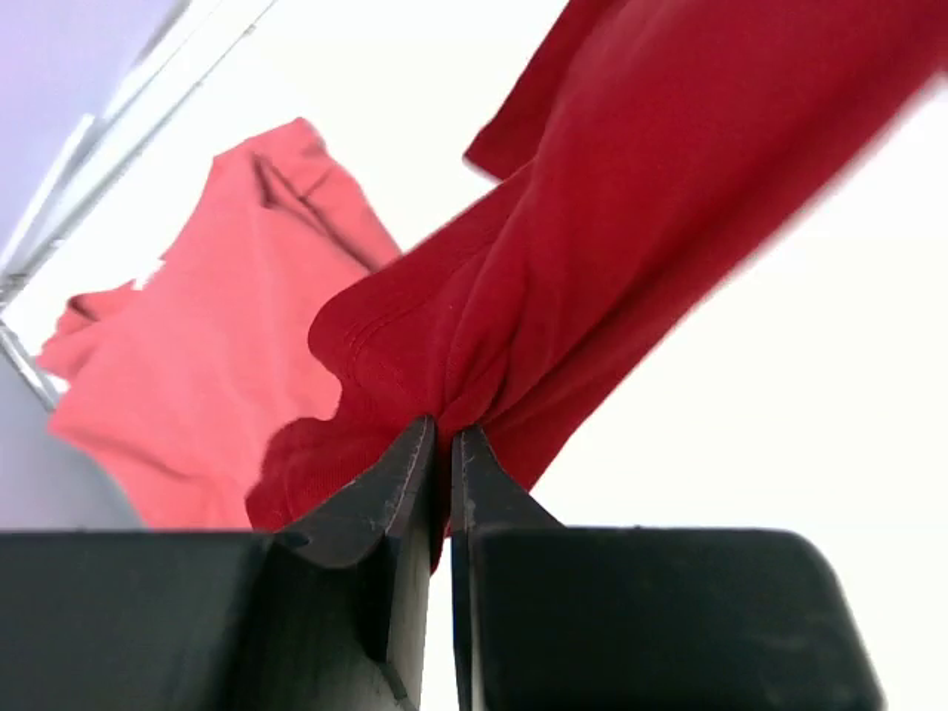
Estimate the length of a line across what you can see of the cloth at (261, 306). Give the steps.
True size ≈ 25.6 cm
Edges: (105, 468), (365, 200)
Apparent size = √((365 − 105)² + (468 − 200)²) = 373 px
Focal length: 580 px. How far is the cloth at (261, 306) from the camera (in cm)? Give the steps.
Distance = focal length × true size ÷ apparent size = 580 × 25.6 ÷ 373 = 39.8 cm
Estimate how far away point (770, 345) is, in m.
0.341
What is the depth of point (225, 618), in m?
0.036
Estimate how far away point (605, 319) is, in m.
0.143
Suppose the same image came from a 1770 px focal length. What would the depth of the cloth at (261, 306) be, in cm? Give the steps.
Distance = focal length × true size ÷ apparent size = 1770 × 25.6 ÷ 373 = 121.5 cm
